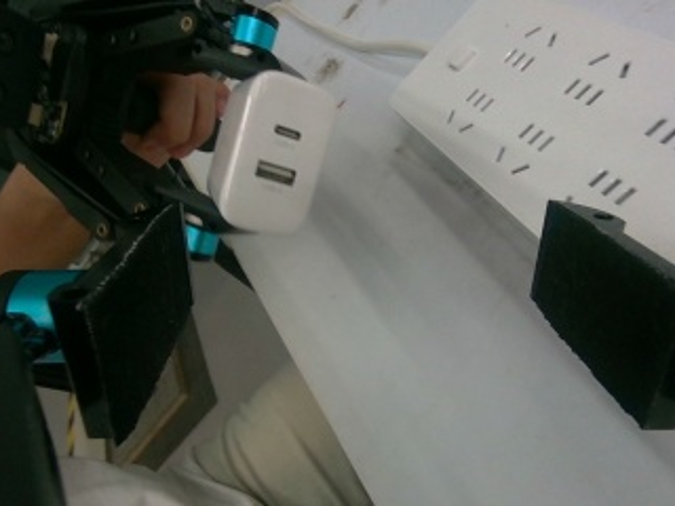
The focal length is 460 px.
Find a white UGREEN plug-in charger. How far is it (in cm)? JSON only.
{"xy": [281, 110], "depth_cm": 15.2}
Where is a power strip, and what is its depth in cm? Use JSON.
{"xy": [583, 112], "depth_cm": 18.4}
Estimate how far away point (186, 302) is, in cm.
11.1
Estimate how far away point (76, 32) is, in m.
0.186
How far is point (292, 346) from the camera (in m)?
0.292
